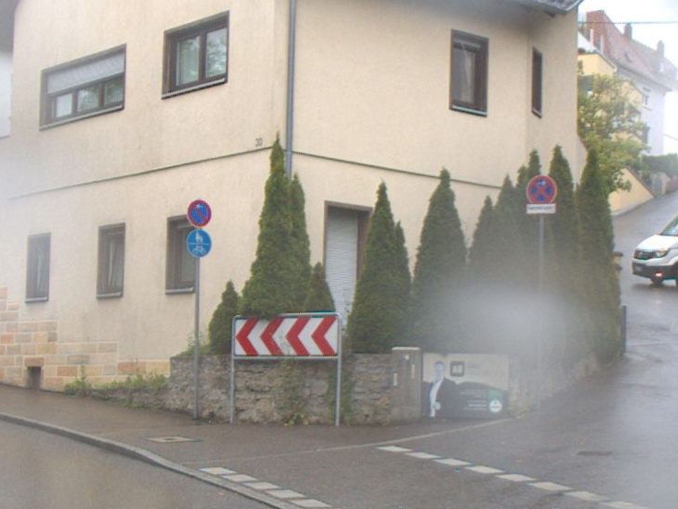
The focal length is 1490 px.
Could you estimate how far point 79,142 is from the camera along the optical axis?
2801 cm

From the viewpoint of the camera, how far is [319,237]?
78.9 feet

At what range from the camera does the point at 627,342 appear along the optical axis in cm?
2648

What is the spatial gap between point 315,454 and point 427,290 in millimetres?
4417

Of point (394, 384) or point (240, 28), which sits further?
point (240, 28)

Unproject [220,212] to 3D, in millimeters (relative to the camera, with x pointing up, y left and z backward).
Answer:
(663, 1931, -24455)

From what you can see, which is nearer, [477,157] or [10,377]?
[477,157]

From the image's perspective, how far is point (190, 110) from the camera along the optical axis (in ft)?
83.2

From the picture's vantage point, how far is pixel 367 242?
2484cm

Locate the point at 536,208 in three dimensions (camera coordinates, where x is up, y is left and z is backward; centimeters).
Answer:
(61, -275, -2083)

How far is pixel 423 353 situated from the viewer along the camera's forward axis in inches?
808

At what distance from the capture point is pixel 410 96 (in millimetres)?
25456

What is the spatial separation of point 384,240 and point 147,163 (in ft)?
21.7

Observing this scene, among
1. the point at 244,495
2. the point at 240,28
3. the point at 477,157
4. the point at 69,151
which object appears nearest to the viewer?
the point at 244,495

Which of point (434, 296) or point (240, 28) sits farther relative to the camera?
point (240, 28)

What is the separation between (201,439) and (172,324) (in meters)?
7.12

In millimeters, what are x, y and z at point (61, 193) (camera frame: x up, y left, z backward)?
(1097, 5303, -28485)

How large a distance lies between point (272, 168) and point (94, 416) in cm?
466

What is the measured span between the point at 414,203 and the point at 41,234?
796 cm

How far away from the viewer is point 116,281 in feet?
89.1

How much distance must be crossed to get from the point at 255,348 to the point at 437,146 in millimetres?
5903

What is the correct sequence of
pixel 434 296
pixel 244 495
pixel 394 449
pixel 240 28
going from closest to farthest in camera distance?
pixel 244 495 < pixel 394 449 < pixel 434 296 < pixel 240 28

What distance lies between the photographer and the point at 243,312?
2225 centimetres
